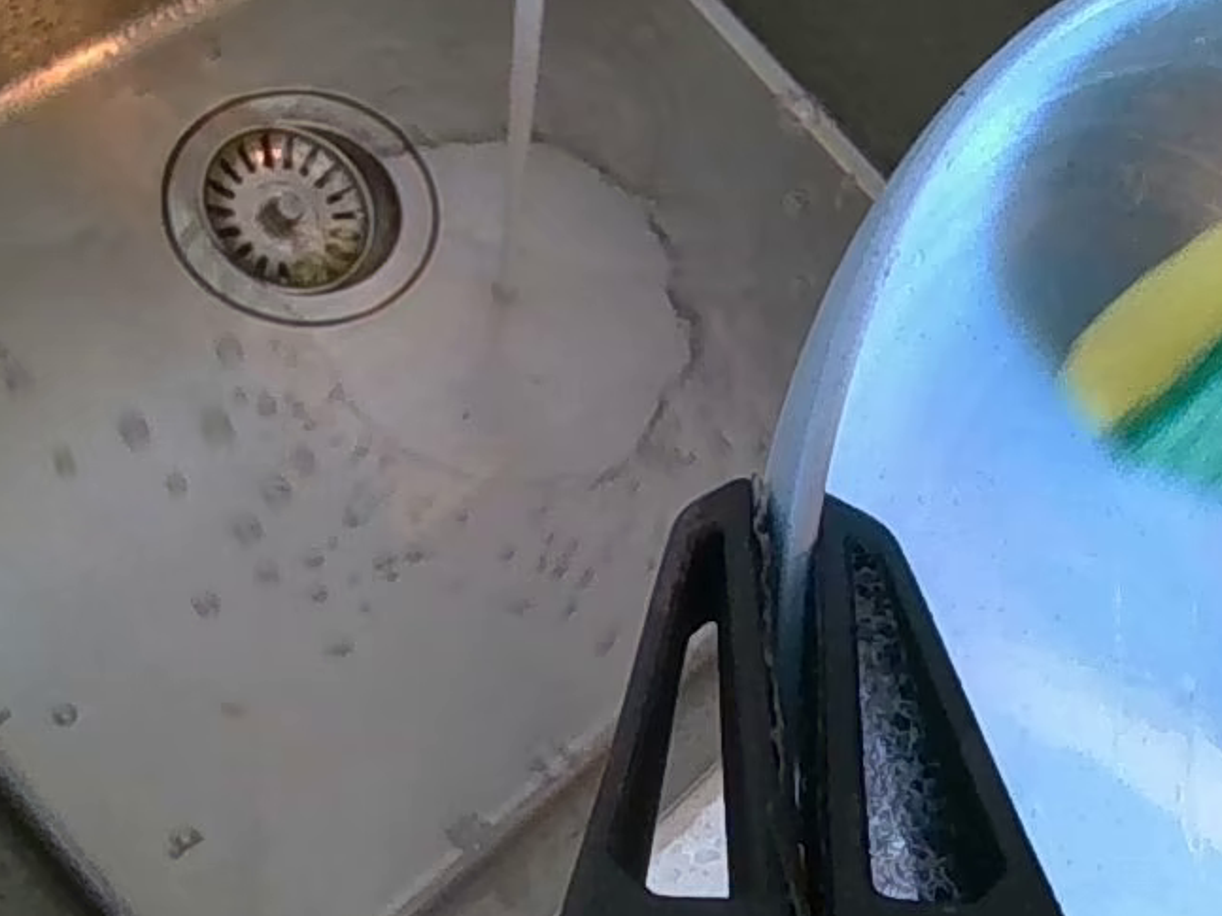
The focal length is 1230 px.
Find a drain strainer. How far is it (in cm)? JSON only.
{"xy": [295, 172], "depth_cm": 58.9}
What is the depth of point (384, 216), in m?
0.59
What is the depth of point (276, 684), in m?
0.51
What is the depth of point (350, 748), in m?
0.51
